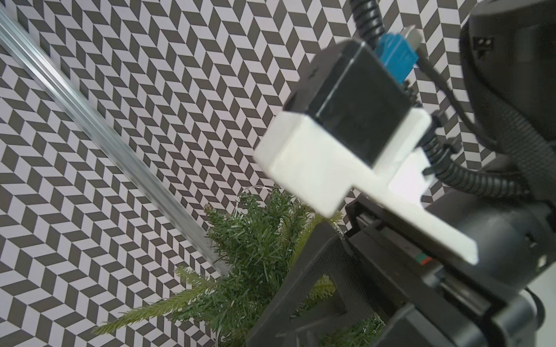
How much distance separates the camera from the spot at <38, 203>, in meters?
about 0.410 m
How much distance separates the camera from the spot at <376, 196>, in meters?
about 0.086 m
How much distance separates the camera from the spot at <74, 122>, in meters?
about 0.502 m
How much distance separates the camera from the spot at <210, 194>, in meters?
about 0.660 m
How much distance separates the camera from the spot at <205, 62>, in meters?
about 0.480 m
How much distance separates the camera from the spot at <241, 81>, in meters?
about 0.486 m
